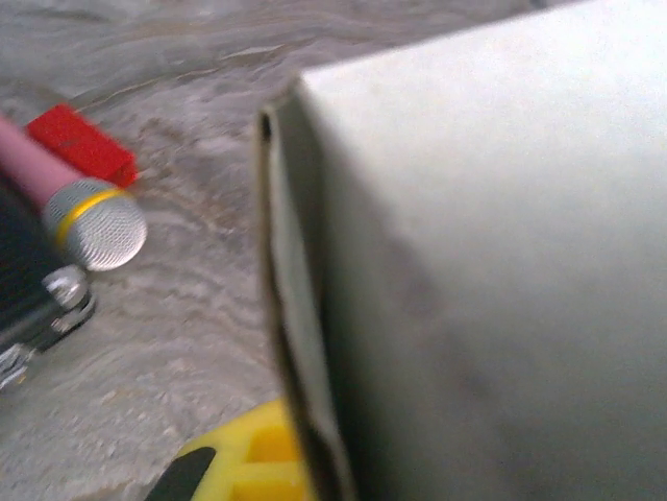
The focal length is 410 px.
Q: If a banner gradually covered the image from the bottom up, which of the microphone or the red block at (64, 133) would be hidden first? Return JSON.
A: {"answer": "the microphone"}
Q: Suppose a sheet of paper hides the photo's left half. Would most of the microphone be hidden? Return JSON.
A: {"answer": "yes"}
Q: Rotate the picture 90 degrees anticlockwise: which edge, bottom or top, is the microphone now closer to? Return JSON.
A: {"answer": "bottom"}
